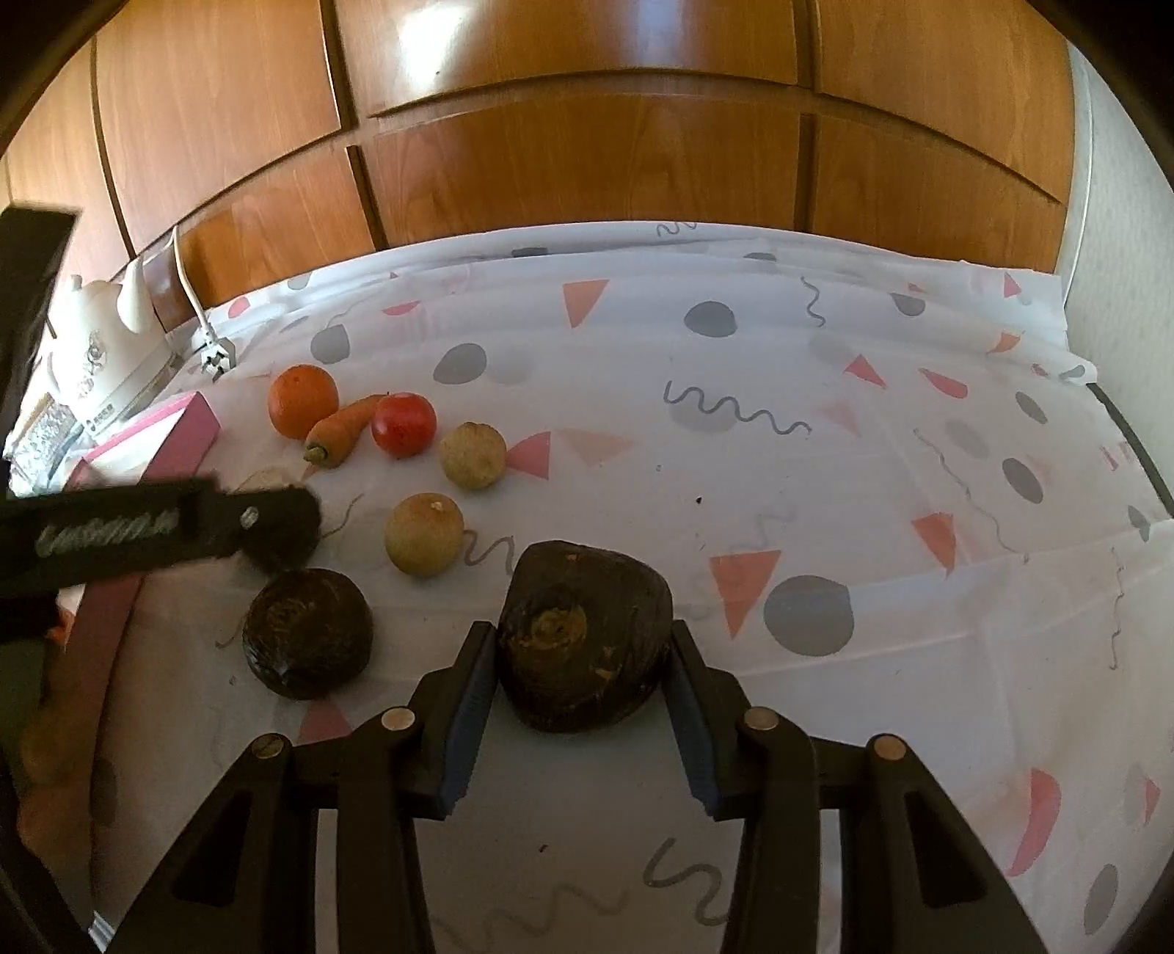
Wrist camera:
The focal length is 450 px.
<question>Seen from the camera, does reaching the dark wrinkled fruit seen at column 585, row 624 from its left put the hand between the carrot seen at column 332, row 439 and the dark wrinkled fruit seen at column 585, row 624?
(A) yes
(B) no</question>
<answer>A</answer>
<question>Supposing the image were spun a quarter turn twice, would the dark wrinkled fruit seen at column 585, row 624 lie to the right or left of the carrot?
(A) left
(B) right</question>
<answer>A</answer>
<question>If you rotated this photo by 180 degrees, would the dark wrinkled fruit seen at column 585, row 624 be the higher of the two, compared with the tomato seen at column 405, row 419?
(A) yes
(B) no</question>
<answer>A</answer>
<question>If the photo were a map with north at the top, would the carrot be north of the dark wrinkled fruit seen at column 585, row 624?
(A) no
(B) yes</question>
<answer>B</answer>
